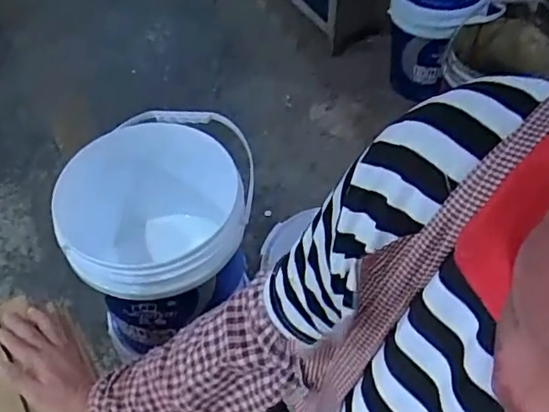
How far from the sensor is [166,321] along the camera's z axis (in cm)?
97.5

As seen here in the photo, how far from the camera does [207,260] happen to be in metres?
0.884

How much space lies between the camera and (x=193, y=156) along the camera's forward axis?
108.8 centimetres

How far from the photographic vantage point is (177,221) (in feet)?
4.020

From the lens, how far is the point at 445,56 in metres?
1.846

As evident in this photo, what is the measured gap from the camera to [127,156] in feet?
3.442

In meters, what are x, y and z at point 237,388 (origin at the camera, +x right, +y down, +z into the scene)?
(-0.032, 0.157, 0.496)

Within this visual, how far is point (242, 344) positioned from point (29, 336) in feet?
1.048

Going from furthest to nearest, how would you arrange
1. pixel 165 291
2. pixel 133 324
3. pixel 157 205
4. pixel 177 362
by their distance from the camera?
pixel 157 205 → pixel 133 324 → pixel 165 291 → pixel 177 362

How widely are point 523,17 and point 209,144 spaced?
1.330m

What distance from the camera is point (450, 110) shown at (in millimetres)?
279

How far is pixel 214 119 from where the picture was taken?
1.088m

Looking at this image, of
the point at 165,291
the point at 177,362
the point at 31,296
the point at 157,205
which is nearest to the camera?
the point at 177,362

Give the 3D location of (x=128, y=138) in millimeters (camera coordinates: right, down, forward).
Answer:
(-259, -119, 1007)

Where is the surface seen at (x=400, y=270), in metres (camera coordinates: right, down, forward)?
(0.062, 0.032, 0.287)

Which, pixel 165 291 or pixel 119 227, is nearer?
pixel 165 291

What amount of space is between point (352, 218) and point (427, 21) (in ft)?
5.844

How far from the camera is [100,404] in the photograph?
0.577 meters

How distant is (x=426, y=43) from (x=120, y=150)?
134.9 cm

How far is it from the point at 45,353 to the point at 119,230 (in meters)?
0.599

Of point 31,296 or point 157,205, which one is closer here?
point 157,205

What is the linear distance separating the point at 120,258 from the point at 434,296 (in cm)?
106.6

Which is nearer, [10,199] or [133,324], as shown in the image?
[133,324]
